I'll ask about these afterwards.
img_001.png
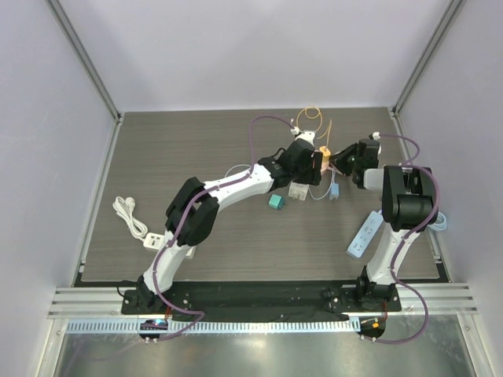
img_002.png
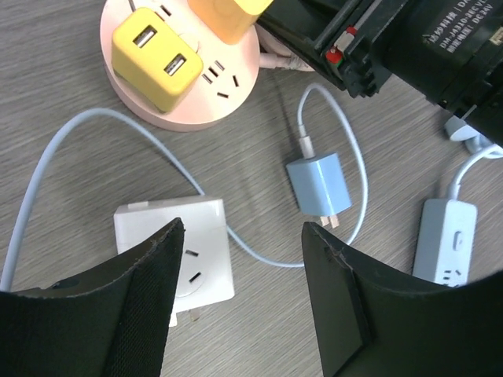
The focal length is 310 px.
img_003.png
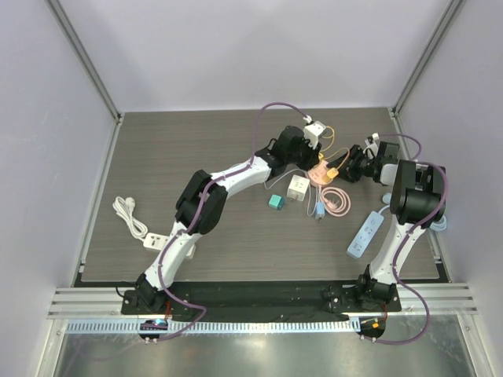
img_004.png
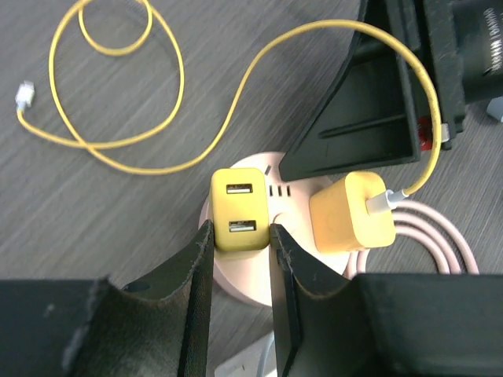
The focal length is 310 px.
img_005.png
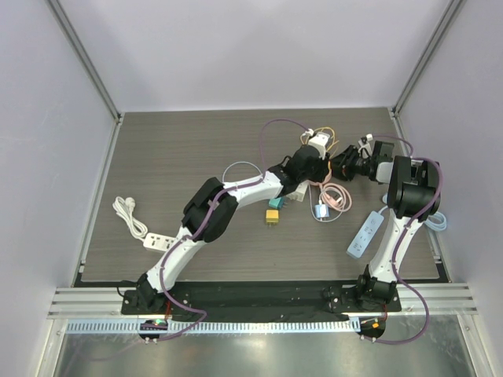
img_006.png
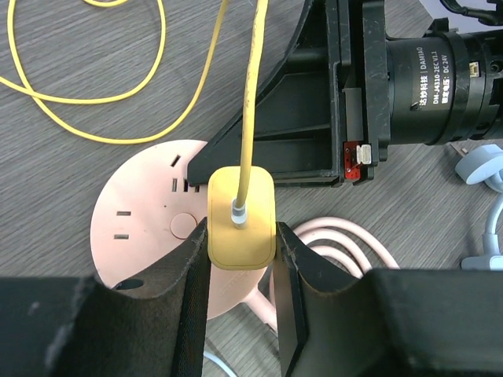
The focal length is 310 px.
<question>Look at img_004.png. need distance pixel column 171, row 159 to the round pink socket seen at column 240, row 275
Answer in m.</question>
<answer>0.101</answer>
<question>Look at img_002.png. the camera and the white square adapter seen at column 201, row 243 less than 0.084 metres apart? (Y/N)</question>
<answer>N</answer>
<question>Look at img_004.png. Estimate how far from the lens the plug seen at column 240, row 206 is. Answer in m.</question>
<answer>0.137</answer>
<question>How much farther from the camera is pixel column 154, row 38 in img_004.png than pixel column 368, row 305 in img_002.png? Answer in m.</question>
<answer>0.179</answer>
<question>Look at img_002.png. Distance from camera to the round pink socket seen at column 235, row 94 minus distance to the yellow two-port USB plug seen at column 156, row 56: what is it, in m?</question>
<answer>0.053</answer>
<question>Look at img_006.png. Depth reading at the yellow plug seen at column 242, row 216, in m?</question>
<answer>0.122</answer>
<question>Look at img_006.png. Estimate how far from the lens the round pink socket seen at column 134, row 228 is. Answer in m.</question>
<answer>0.171</answer>
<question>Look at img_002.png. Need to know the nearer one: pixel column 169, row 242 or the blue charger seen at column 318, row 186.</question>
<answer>pixel column 169, row 242</answer>
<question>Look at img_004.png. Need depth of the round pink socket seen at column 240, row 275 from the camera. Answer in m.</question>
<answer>0.187</answer>
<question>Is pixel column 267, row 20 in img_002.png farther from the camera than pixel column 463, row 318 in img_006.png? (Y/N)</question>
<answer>Y</answer>
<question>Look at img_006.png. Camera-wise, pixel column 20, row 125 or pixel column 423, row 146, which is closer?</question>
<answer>pixel column 20, row 125</answer>
